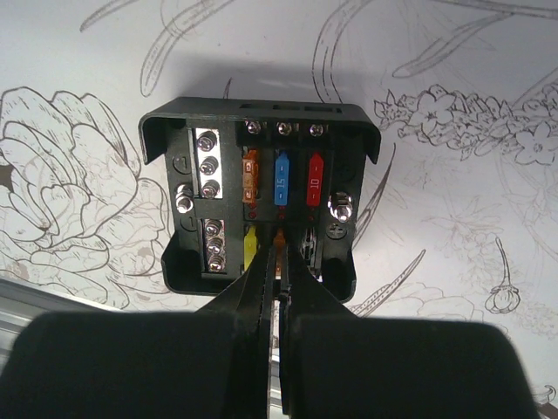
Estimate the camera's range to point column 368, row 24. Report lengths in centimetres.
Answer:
about 13.4 cm
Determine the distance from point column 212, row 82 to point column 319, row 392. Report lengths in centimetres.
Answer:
about 14.1 cm
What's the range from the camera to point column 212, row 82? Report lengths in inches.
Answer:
about 5.8 in
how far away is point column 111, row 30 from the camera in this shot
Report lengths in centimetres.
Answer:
about 13.9 cm
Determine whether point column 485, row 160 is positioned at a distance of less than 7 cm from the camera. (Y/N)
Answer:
N
